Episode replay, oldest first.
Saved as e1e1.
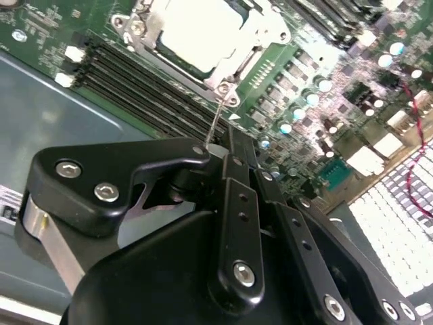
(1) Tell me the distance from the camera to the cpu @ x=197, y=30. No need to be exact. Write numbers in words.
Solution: Seventeen centimetres
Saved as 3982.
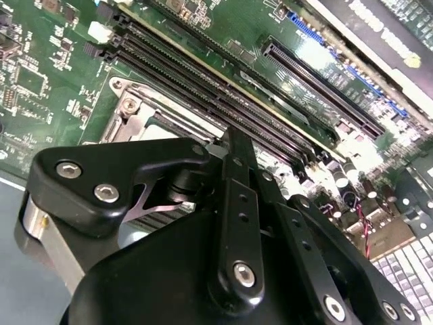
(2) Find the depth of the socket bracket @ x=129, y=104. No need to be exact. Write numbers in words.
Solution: Sixteen centimetres
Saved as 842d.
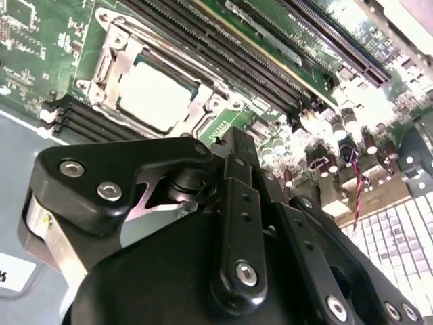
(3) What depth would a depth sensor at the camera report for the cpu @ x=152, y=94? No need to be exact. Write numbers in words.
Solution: Eighteen centimetres
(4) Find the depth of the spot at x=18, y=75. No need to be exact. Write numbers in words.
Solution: Nineteen centimetres
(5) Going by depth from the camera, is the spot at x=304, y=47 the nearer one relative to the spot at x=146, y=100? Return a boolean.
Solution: True
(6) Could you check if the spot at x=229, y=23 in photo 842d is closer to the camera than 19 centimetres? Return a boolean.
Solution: True
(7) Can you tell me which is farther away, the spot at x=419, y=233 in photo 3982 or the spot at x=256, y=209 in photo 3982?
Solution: The spot at x=419, y=233 in photo 3982
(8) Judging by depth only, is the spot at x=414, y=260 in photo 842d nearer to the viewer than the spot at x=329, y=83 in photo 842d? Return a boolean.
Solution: False
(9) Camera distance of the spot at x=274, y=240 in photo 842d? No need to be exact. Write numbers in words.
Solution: Nine centimetres
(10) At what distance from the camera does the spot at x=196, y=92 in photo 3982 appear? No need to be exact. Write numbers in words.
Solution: Sixteen centimetres
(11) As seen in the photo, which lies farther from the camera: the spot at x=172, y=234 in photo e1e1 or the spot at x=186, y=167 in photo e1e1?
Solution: The spot at x=186, y=167 in photo e1e1
